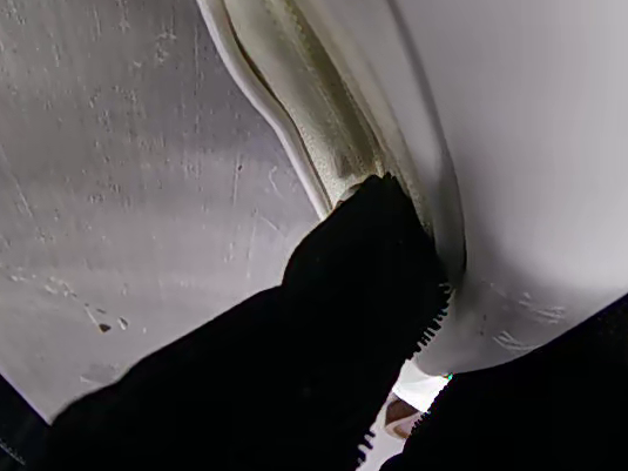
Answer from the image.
1. Find the distance between the surface at x=86, y=132 and the camera. (Unit: mm) Answer in JSON.
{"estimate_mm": 233}
2. i need the depth for the surface at x=96, y=145
(Unit: mm) Answer in JSON.
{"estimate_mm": 238}
3. Please verify whether the lens is less than 1000 millimeters from the surface at x=107, y=365. Answer in JSON.
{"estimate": true}
4. Is the camera more than 100 millimeters away from the surface at x=1, y=223? Answer in JSON.
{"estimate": true}
5. What's the z-distance of the surface at x=162, y=91 from the camera? (Unit: mm) Answer in JSON.
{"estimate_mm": 208}
